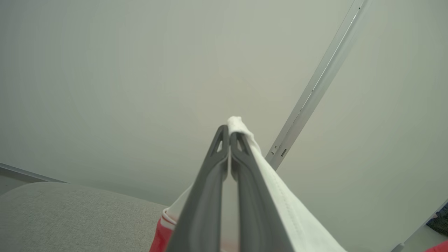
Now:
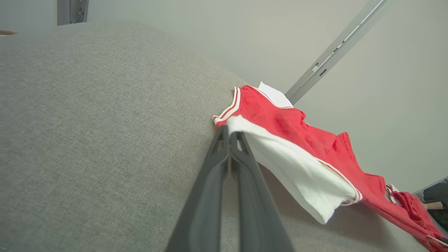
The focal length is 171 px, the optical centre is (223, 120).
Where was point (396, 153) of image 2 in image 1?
[378, 210]
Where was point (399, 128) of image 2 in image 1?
[373, 188]
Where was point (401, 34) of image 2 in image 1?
[347, 109]
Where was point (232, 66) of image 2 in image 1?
[182, 169]
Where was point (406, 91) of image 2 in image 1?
[367, 155]
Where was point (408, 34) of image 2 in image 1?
[353, 107]
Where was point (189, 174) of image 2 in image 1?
out of view
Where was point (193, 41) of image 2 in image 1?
[129, 153]
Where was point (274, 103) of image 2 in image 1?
out of view
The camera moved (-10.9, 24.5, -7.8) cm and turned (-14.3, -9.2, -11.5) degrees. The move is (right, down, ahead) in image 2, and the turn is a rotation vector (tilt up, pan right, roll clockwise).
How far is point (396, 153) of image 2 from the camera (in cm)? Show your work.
Same point in image 1: (378, 210)
Lens distortion: too large to triangulate
Estimated depth ≈ 90.8 cm
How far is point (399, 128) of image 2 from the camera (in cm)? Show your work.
Same point in image 1: (373, 188)
Lens distortion: too large to triangulate
Estimated depth ≈ 82.6 cm
